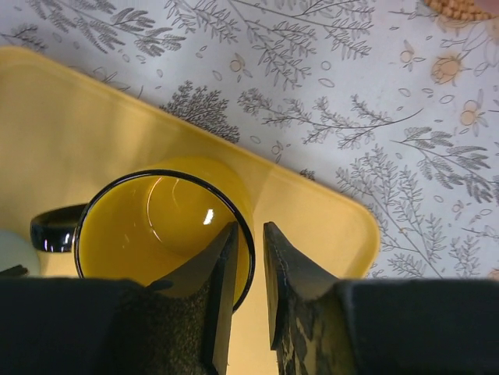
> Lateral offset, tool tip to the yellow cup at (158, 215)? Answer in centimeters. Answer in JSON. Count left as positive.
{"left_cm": 6.8}
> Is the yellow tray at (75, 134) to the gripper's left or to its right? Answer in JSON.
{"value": "left"}
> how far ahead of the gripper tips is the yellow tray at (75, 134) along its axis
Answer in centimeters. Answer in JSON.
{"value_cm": 8.8}
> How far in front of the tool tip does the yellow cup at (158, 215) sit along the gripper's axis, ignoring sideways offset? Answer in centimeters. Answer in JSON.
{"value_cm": 4.7}
